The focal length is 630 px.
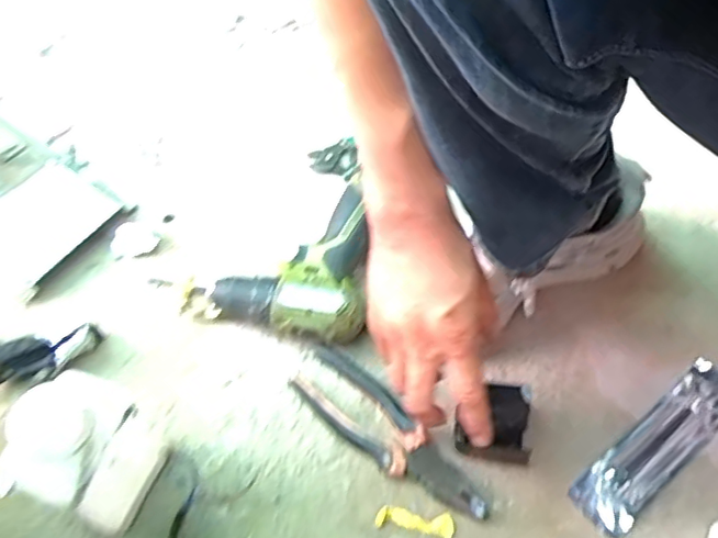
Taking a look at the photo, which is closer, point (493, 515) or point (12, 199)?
point (493, 515)

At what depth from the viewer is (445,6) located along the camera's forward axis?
0.799 feet

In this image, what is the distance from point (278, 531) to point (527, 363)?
0.258 meters

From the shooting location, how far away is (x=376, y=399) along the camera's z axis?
55.4cm

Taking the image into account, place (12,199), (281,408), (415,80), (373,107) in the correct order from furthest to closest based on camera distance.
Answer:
1. (12,199)
2. (281,408)
3. (373,107)
4. (415,80)

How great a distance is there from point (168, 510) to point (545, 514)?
30.0 centimetres

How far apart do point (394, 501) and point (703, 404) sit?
0.897 feet

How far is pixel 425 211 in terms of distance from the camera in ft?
1.426

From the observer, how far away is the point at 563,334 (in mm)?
584

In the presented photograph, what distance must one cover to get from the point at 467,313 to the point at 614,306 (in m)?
0.228

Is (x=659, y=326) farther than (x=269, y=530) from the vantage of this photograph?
Yes

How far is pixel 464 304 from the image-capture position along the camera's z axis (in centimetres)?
44.0

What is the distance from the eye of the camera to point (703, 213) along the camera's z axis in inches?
25.29

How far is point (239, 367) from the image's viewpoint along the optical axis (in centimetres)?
57.9

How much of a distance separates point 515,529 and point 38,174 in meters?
0.595

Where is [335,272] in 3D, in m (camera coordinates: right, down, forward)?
(-0.022, 0.004, 0.593)

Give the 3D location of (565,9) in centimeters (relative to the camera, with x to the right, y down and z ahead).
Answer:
(7.5, -9.4, 22.8)

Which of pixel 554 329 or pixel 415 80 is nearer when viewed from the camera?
pixel 415 80

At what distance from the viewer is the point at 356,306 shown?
0.554 m

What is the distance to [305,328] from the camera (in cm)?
56.2

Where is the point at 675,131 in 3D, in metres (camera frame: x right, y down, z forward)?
(0.313, -0.136, 0.625)

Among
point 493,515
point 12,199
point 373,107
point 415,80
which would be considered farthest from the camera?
point 12,199
